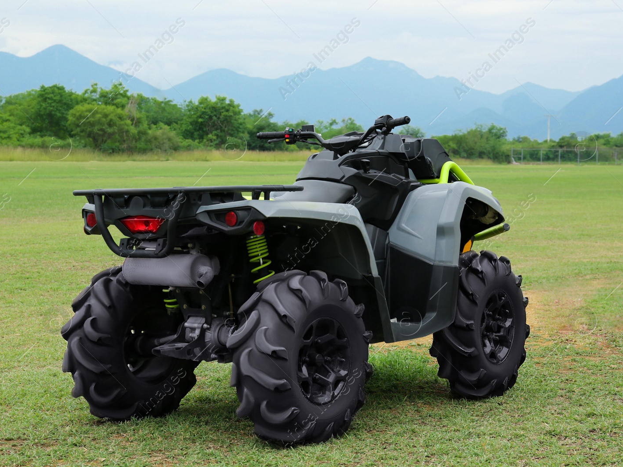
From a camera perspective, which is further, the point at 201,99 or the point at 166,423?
the point at 201,99

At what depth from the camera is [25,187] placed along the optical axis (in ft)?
102

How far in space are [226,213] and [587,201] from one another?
26223 millimetres

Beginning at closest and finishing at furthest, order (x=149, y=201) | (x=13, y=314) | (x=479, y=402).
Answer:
1. (x=149, y=201)
2. (x=479, y=402)
3. (x=13, y=314)

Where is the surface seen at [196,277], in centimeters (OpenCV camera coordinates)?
(-65, 25, 430)

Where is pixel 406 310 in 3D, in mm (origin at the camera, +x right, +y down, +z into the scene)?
(685, 553, 5403)

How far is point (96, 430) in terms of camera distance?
4788mm

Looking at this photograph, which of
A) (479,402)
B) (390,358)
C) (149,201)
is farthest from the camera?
(390,358)

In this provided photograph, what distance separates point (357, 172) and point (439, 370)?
155cm

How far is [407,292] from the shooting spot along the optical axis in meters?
5.41

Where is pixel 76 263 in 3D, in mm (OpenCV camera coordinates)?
(-3944, 507, 12692)

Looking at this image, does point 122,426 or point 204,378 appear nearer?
point 122,426

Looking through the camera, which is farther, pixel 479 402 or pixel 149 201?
pixel 479 402

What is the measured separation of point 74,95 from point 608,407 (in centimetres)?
4512

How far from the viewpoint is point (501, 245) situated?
50.7ft

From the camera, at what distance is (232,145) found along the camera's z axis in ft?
22.0

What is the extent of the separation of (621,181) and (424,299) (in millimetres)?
40045

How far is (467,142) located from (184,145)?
181 feet

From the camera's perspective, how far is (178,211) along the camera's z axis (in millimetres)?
4078

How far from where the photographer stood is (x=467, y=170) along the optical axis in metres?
58.8

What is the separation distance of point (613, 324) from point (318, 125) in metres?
23.3

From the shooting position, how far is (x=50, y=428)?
188 inches

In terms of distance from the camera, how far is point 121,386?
195 inches
